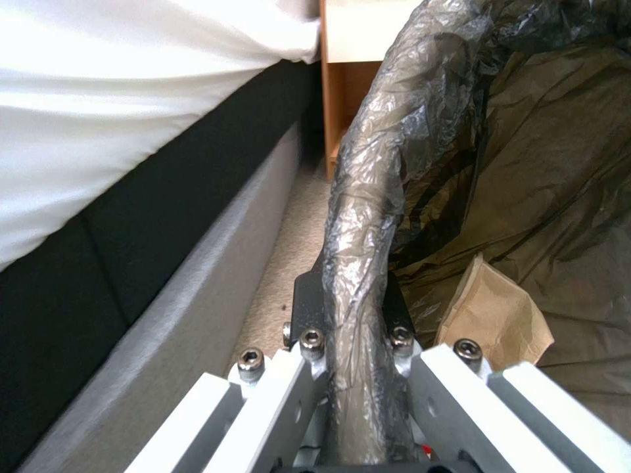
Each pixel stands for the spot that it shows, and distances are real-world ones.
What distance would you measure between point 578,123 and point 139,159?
39.0 cm

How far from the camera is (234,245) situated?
0.54 meters

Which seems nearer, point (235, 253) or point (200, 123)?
point (200, 123)

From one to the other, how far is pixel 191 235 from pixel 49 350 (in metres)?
0.20

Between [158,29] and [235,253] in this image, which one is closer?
[158,29]

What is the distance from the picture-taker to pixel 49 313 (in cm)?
28.1

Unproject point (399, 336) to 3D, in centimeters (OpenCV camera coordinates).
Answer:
(2.8, 2.4, 10.5)

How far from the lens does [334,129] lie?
3.199 feet

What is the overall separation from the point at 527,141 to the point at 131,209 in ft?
1.22

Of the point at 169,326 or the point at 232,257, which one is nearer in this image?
the point at 169,326

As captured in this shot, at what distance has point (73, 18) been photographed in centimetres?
27.3

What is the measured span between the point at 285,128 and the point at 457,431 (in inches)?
28.85

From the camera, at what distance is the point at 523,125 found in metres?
0.20

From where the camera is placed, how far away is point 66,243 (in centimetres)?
28.9

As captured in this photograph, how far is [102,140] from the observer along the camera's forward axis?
0.31 metres

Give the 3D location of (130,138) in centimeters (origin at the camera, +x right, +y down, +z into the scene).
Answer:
(-19.6, -8.0, 33.9)

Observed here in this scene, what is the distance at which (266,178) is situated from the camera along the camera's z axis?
679 mm
